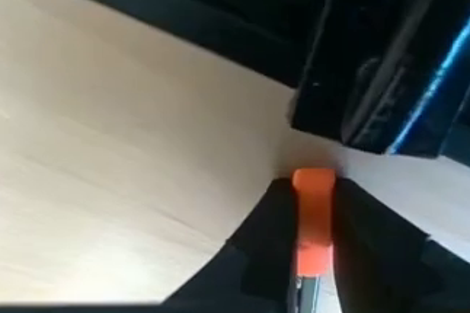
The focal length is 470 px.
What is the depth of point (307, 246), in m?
0.101
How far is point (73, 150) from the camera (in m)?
0.097
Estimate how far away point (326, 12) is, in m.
0.062
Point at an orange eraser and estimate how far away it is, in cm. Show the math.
Pixel: (313, 179)
Opposite edges: (314, 169), (314, 275)
Size in pixels = 275 - 169 = 106 px
True size ≈ 2.4 cm
Distance from the camera = focal length * true size / size in pixels = 470 * 2.4 / 106 = 10.6 cm
